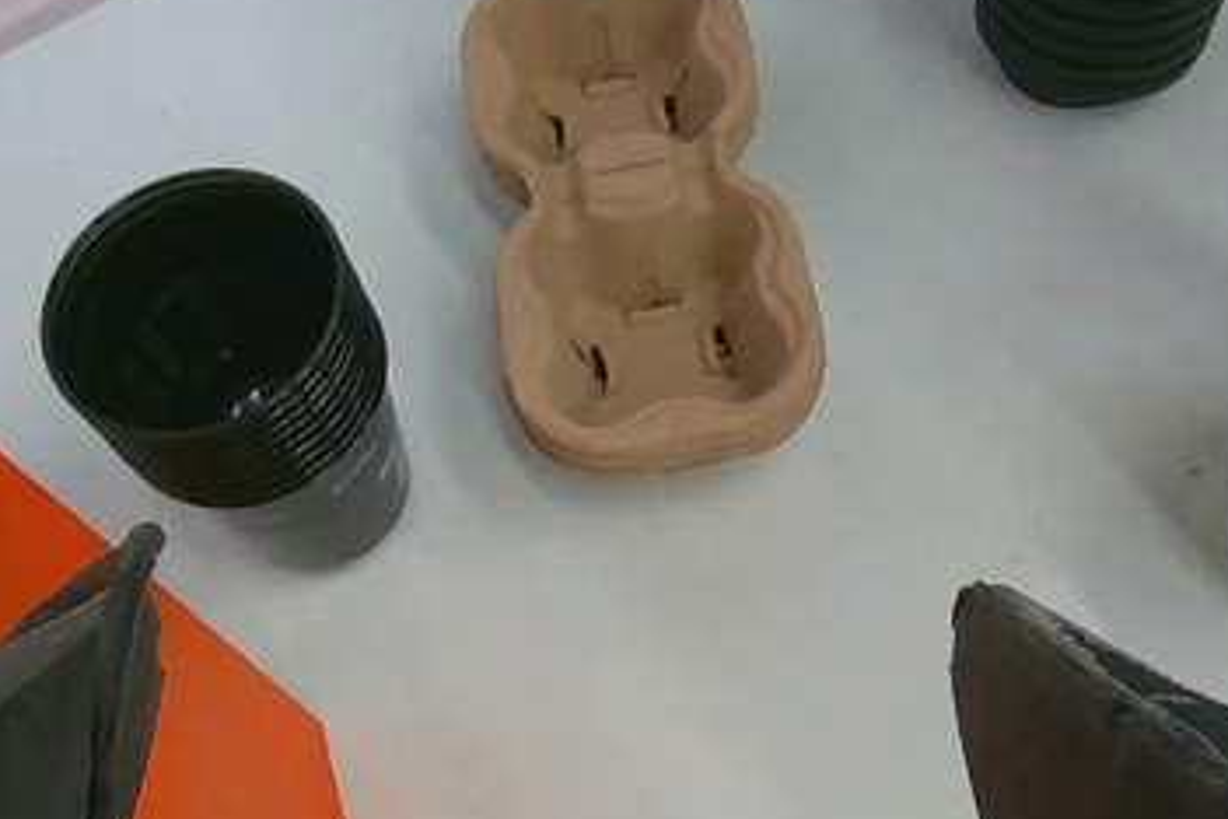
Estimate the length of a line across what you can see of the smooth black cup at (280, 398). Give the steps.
Real size ≈ 14.0 cm
Endpoints: (105, 210), (394, 520)
Size in pixels = √((394 - 105)² + (520 - 210)²) = 424 px
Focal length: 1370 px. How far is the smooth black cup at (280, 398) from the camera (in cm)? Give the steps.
Distance from the camera = focal length · real size / size in pixels = 1370 · 14.0 / 424 = 45.2 cm
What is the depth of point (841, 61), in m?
0.564
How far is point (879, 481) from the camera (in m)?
0.481
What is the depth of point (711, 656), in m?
0.461
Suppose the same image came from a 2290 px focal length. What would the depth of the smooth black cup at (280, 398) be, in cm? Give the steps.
Distance from the camera = focal length · real size / size in pixels = 2290 · 14.0 / 424 = 75.6 cm
